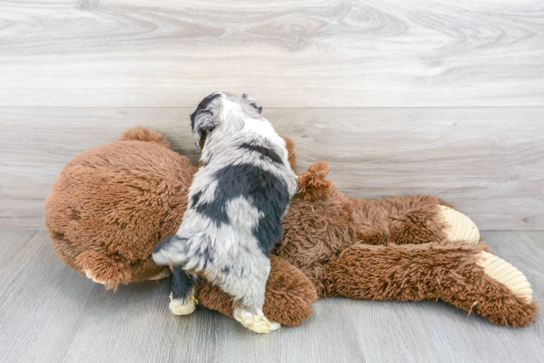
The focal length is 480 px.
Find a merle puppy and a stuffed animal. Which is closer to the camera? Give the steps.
Merle puppy: pixel (231, 208), depth: about 59.7 cm
Stuffed animal: pixel (307, 254), depth: about 70.5 cm
Comparison: 59.7 < 70.5
Closer to the camera: merle puppy
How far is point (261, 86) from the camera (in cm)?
77.0
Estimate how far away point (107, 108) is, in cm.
78.5
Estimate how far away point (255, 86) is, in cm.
77.0
